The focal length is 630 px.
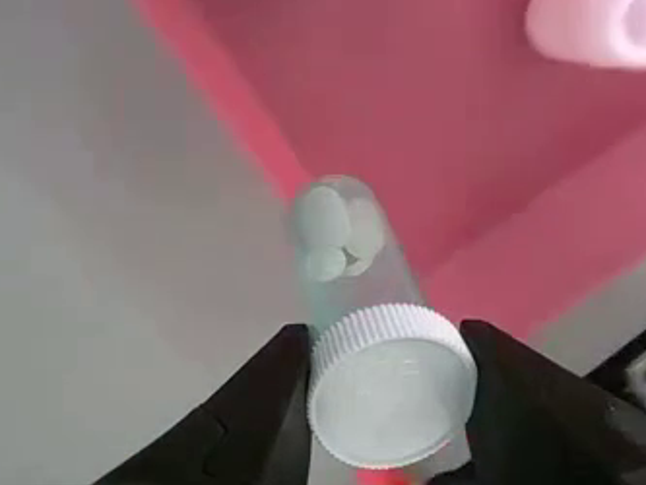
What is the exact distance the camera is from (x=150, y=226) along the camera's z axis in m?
0.27

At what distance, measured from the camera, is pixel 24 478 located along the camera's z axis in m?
0.30

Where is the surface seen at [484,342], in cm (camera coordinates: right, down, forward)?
(2.4, 1.5, 9.5)

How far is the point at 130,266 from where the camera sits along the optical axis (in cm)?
27.8

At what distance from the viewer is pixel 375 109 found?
26.8 centimetres

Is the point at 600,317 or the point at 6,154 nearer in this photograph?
the point at 6,154

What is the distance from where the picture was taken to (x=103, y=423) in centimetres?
30.0

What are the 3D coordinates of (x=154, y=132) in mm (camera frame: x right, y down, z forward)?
(-69, -45, 261)

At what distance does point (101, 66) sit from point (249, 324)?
0.416 ft

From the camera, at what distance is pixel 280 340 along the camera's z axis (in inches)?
3.84

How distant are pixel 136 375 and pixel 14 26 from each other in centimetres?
15.6

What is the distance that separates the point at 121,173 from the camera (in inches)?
10.43

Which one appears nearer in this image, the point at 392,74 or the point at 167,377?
the point at 392,74

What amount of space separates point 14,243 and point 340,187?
0.18m

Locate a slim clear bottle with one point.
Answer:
(342,253)

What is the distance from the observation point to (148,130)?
0.856 ft

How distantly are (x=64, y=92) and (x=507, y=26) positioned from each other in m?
0.18

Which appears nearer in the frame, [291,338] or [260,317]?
[291,338]
